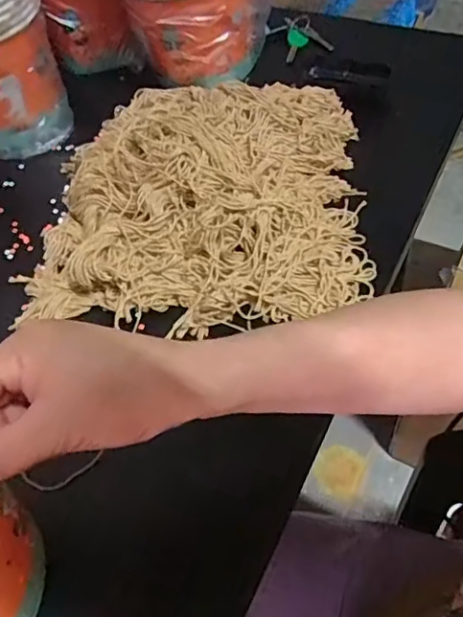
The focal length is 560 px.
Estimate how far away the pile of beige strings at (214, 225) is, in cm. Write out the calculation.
Opposite edges: (9, 281), (374, 281)
Real size ≈ 35.4 cm
Size in the image = 374 − 9 = 365 px
Depth = focal length × real size / size in the image = 560 × 35.4 / 365 = 54.3 cm
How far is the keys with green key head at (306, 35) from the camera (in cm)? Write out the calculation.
Opposite edges: (288, 45), (332, 45)
Real size ≈ 6.0 cm
Size in the image = 332 − 288 = 44 px
Depth = focal length × real size / size in the image = 560 × 6.0 / 44 = 76.4 cm
